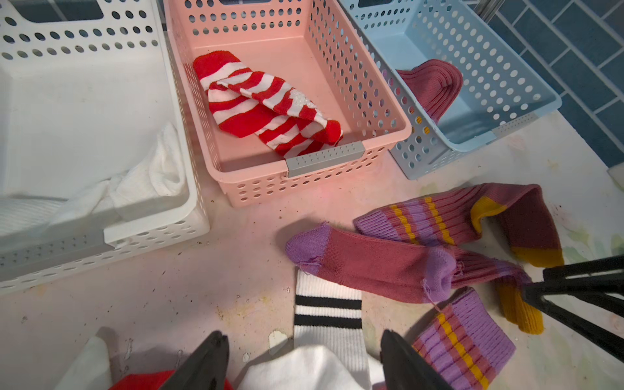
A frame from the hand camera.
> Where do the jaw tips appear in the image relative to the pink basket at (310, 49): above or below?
below
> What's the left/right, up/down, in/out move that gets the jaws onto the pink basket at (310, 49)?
right 1.1 cm, up 14.8 cm, forward 38.9 cm
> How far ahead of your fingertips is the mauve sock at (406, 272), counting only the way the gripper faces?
11.9 cm
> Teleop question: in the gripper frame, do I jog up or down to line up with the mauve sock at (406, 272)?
down
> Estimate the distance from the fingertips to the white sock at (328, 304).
14.7 cm
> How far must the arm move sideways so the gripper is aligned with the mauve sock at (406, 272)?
right 11.0 cm
